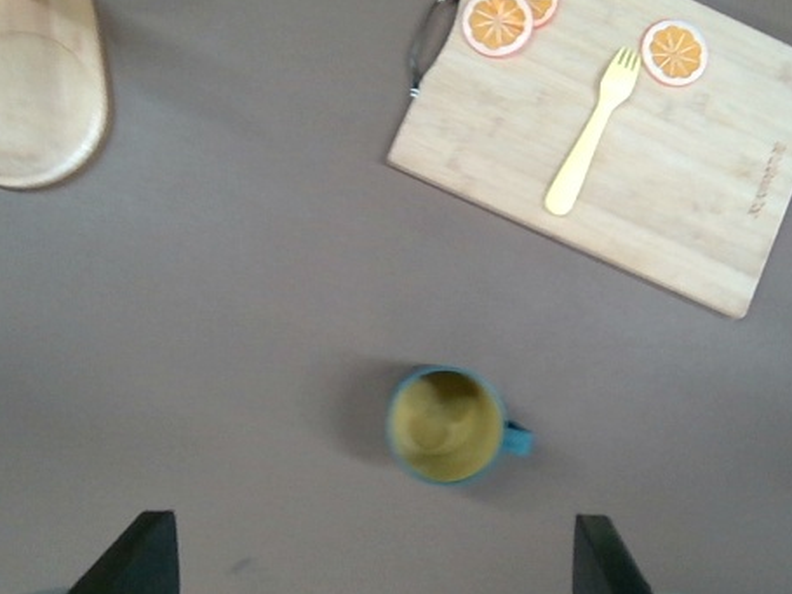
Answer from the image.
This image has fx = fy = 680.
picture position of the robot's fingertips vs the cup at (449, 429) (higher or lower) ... Lower.
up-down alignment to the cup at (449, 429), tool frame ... Down by 79 mm.
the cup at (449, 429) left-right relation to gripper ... Right.
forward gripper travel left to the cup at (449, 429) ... 383 mm.
